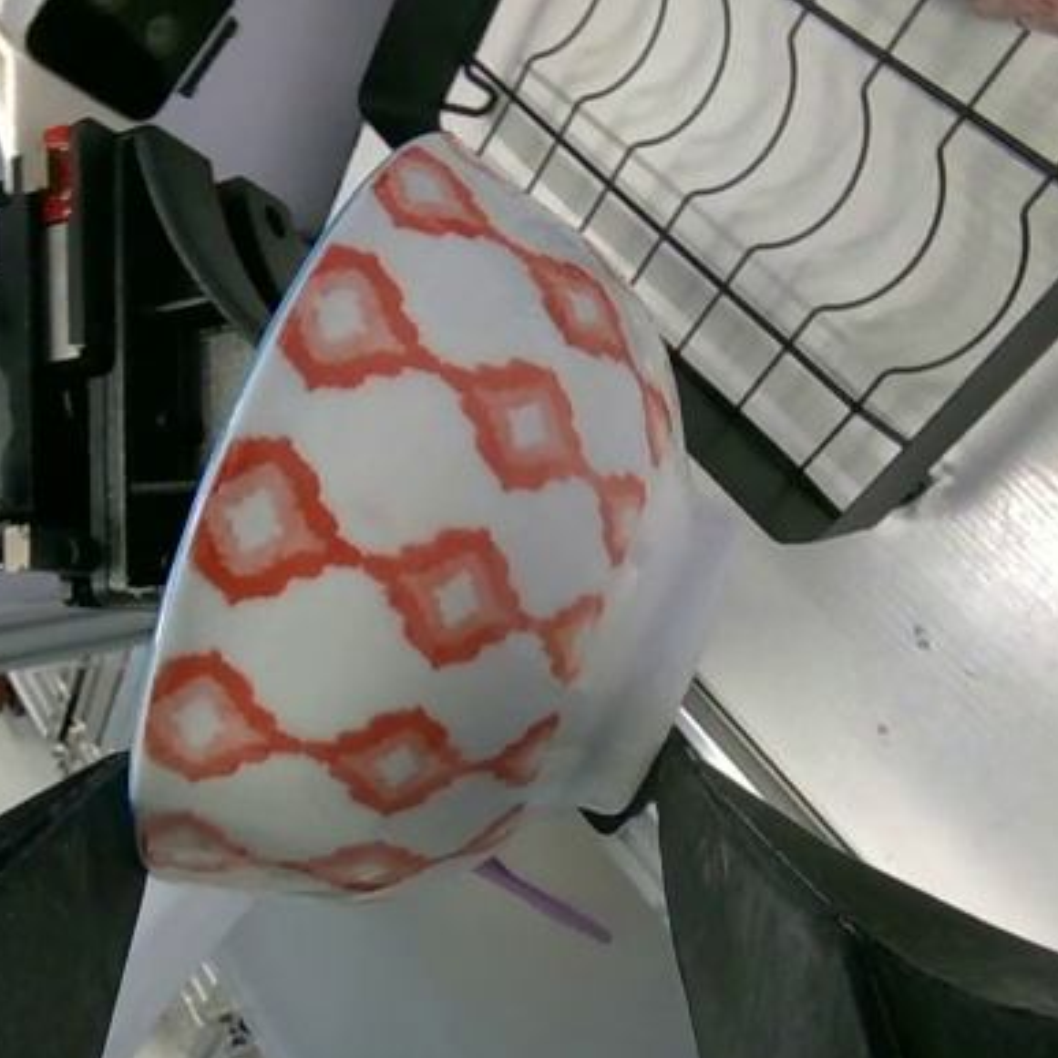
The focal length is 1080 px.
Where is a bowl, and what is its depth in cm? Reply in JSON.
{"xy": [433, 630], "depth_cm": 11.5}
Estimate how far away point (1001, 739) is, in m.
0.386
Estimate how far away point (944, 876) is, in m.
0.411
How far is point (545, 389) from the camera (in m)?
0.118
